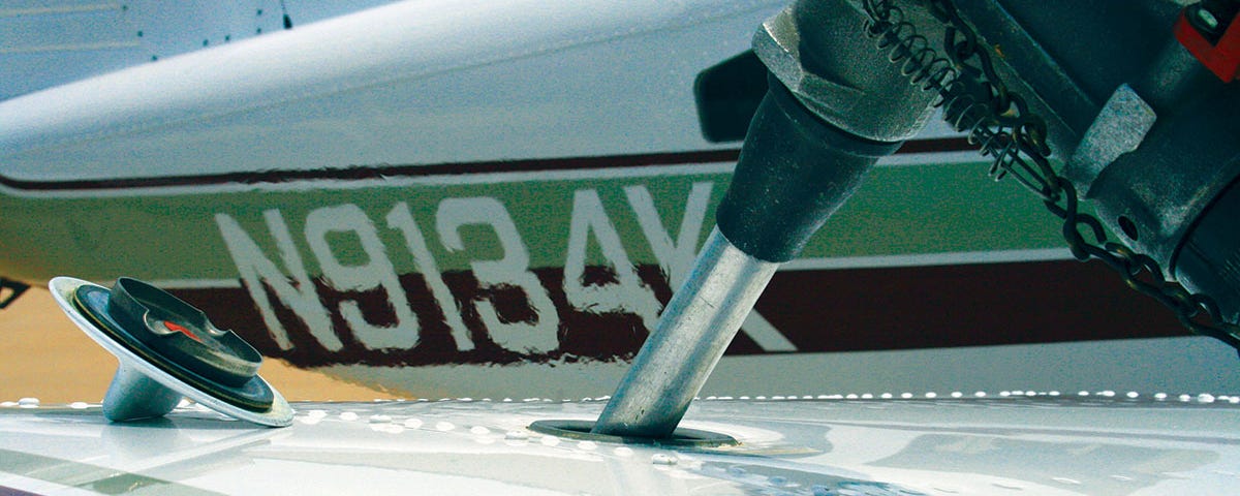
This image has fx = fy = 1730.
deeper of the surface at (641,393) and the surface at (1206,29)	The surface at (641,393).
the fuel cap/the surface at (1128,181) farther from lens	The fuel cap.
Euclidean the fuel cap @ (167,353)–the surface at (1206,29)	306 mm.
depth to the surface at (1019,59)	414 mm.
